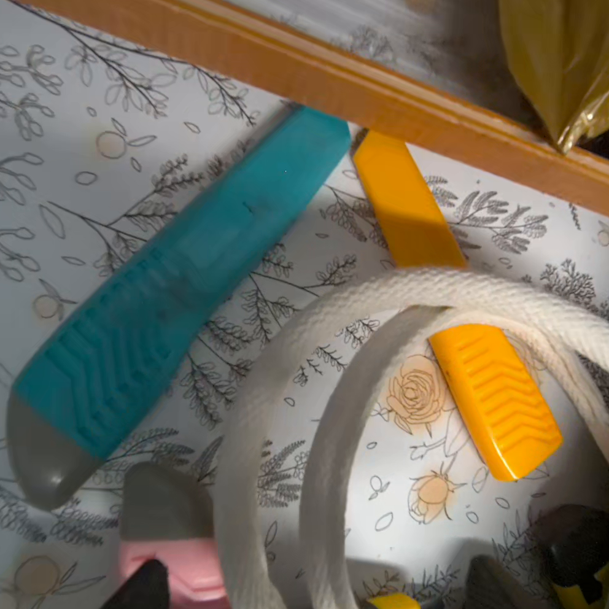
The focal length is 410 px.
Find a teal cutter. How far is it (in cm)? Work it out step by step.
Pixel: (95, 380)
Edge pixels: (13, 470), (332, 117)
Apparent size = sqrt((332 - 13)**2 + (470 - 117)**2) = 476 px
Real size ~ 14.9 cm
Distance = focal length * real size / apparent size = 410 * 14.9 / 476 = 12.8 cm
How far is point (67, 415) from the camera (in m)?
0.117
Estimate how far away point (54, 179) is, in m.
0.134
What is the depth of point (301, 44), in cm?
13.1
